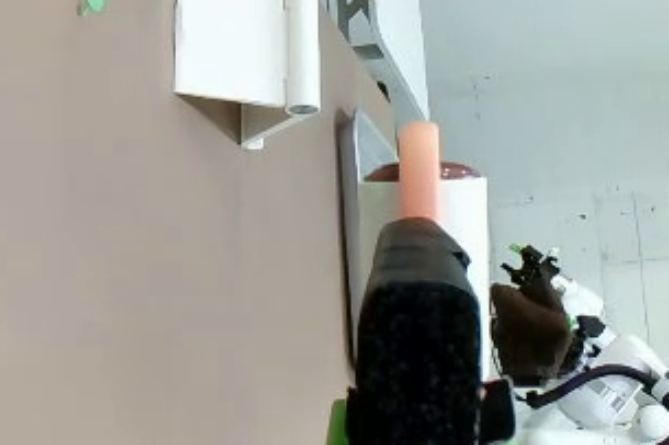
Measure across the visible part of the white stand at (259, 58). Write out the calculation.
True span ≈ 10.7 cm
Edges: (177, 56), (319, 61)
Span in pixels = √((319 - 177)² + (61 - 56)²) = 142 px
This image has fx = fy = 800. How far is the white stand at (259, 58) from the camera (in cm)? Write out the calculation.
Depth = focal length · true span / span in pixels = 800 · 10.7 / 142 = 60.3 cm
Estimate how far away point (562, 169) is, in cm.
413.9
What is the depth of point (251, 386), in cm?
63.2
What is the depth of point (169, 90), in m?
0.546
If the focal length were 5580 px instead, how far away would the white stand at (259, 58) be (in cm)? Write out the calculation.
Depth = focal length · true span / span in pixels = 5580 · 10.7 / 142 = 420.5 cm
